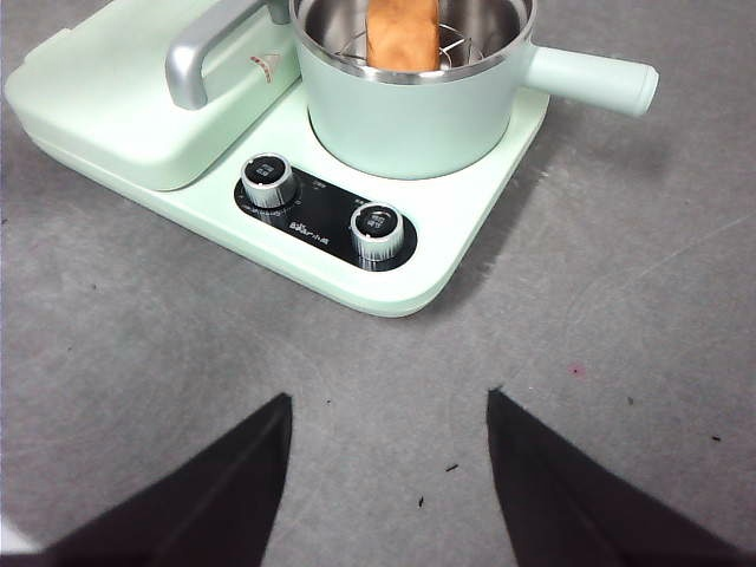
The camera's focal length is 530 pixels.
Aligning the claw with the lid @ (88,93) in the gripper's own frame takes 21 cm left and 6 cm up.
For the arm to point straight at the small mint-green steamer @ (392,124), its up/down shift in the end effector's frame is 4 cm up.
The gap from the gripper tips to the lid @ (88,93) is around 36 cm.
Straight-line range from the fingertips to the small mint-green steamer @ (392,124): 25 cm.
